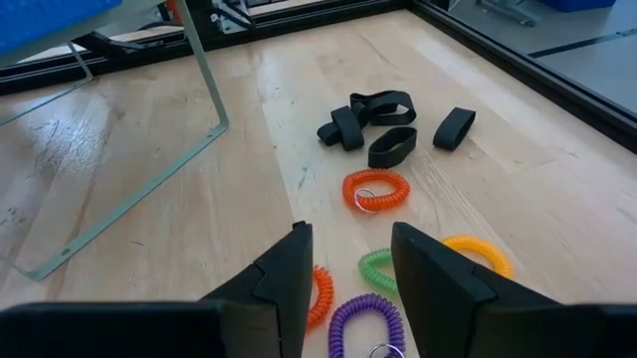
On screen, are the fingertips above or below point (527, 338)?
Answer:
In the photo, the fingertips are above point (527, 338).
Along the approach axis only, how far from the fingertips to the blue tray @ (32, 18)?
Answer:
110 millimeters in the pointing direction.
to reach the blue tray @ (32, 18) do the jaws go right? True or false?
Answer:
False.
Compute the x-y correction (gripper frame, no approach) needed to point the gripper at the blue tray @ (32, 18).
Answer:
Shift 178 millimeters to the left and 80 millimeters up.
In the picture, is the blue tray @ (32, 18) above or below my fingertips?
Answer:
In the picture, the blue tray @ (32, 18) is above the fingertips.
